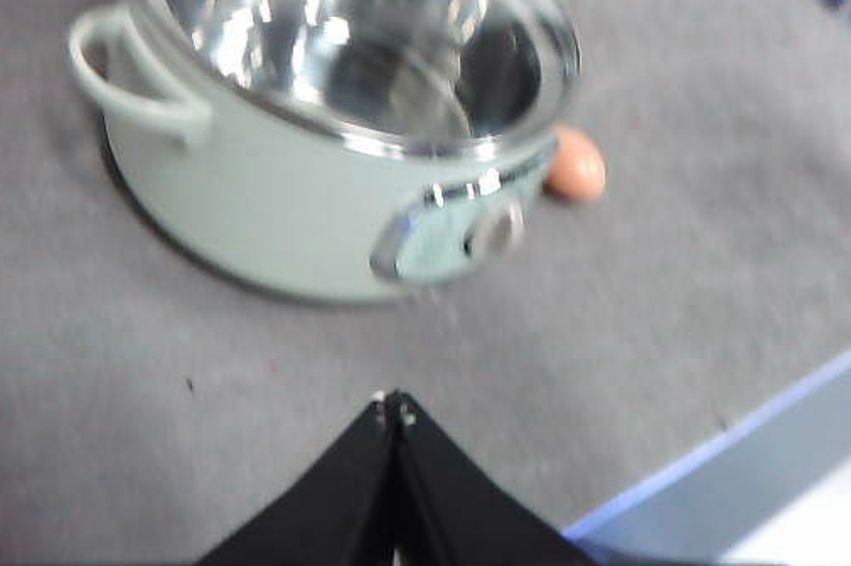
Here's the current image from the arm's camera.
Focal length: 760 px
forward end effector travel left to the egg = 16.7 inches
